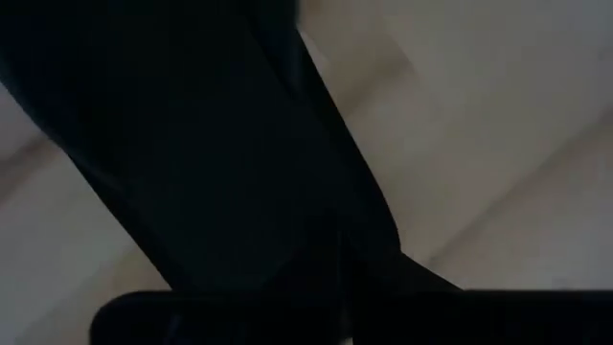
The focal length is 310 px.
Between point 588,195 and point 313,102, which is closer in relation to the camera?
point 313,102

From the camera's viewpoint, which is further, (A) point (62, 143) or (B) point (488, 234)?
(B) point (488, 234)

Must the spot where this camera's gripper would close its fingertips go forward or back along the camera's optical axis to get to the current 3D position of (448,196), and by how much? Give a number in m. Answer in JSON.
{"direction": "forward", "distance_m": 0.024}

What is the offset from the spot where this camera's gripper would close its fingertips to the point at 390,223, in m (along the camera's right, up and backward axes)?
(0.024, -0.001, -0.021)

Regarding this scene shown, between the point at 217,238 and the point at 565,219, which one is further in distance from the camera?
the point at 565,219

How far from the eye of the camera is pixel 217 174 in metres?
0.115

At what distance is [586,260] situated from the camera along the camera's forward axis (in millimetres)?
143

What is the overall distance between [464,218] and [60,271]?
166 mm

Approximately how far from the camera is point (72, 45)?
10.4cm

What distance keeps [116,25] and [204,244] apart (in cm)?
8.3

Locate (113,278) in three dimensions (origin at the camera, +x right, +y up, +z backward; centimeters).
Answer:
(-7.6, -4.0, -12.0)

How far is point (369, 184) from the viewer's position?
4.87 inches

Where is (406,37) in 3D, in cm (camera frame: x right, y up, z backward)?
(3.9, 5.5, -12.3)

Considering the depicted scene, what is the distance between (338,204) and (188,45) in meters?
0.079

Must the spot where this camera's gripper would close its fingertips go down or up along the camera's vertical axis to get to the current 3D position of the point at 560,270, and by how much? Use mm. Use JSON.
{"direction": "down", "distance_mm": 25}

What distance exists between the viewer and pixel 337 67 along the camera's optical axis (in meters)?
0.122

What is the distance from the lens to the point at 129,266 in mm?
119

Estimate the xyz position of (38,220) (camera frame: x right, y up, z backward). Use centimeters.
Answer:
(-10.1, -1.7, -11.4)

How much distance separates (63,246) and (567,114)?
21.3 cm

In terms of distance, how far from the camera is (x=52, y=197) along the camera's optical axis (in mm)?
113

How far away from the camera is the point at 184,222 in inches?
4.57

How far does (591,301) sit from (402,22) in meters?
0.116

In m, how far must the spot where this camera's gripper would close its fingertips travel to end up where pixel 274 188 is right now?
0.028

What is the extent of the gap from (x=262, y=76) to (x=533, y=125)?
0.382ft

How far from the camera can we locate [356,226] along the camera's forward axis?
122 mm
